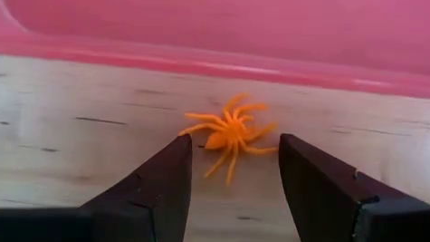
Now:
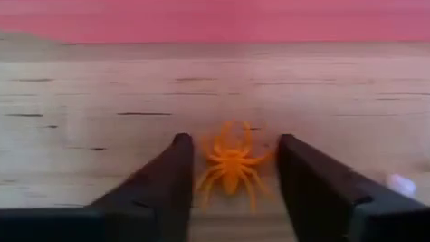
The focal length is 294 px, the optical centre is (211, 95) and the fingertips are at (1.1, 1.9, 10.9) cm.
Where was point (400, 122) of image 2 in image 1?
[349, 154]
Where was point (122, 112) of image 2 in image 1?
[78, 119]
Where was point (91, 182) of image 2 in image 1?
[42, 181]
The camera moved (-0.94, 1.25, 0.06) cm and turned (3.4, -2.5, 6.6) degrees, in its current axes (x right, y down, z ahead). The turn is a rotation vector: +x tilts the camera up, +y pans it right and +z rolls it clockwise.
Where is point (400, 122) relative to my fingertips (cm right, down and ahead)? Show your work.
Match in image 1: (349, 154)
Lens distortion: small
With the camera's turn undone = (349, 154) rotated by (-3.4, 2.5, -6.6) degrees = (374, 156)
Disparity in y = 156 - 122 = 34 px
Pixels from centre = 156 - 95 = 61 px
Depth = (focal length · move down - pixels from centre · move ahead) / disparity = (294 · 1.25 - 61 · 0.06) / 34 = (367.5 - 3.66) / 34 = 363.84 / 34 = 10.7 cm
Right of the camera = (x - centre x) · depth / focal length = (400 - 211) · 10.7 / 294 = 6.9 cm
Down from the camera = (y - centre y) · depth / focal length = (122 - 95) · 10.7 / 294 = 1.0 cm
From the fingertips = (right, down, depth) - fingertips = (6.9, 1.0, 10.7) - (1.1, 1.9, 10.9) = (5.8, -0.9, -0.2) cm
Would the fingertips close on that exact spot? no
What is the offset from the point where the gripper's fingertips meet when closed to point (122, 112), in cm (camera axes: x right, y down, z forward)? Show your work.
Match in image 1: (78, 119)
Lens distortion: small
With the camera's turn undone = (78, 119) rotated by (-3.4, 2.5, -6.6) degrees = (97, 150)
Disparity in y = 150 - 112 = 38 px
Pixels from centre = 150 - 95 = 55 px
Depth = (focal length · move down - pixels from centre · move ahead) / disparity = (294 · 1.25 - 55 · 0.06) / 38 = (367.5 - 3.3) / 38 = 364.2 / 38 = 9.6 cm
Right of the camera = (x - centre x) · depth / focal length = (122 - 211) · 9.6 / 294 = -2.9 cm
Down from the camera = (y - centre y) · depth / focal length = (112 - 95) · 9.6 / 294 = 0.6 cm
From the fingertips = (right, down, depth) - fingertips = (-2.9, 0.6, 9.6) - (1.1, 1.9, 10.9) = (-4.0, -1.3, -1.3) cm
Would the fingertips close on that exact spot? maybe
